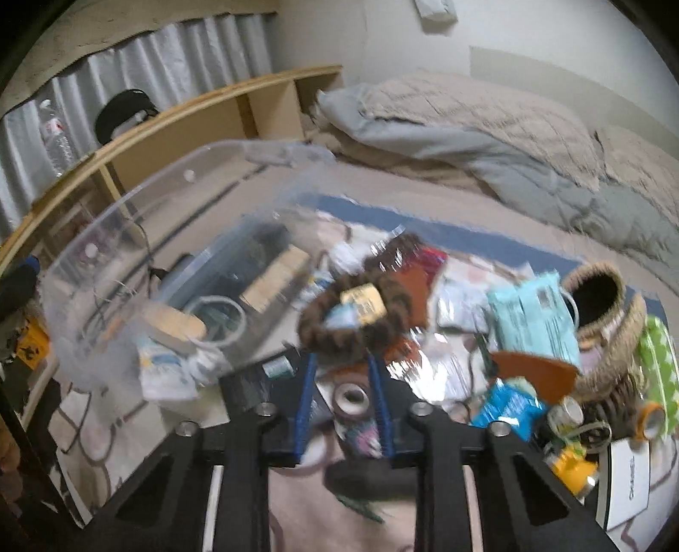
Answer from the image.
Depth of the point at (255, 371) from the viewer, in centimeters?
Approximately 26.1 centimeters.
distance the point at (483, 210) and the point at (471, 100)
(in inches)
Approximately 12.5 inches.
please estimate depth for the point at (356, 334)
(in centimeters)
Approximately 24.9 centimeters.
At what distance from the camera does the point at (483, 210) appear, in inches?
Approximately 20.0 inches.
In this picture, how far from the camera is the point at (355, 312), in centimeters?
Approximately 32.6 centimeters.
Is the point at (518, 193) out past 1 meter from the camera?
No.
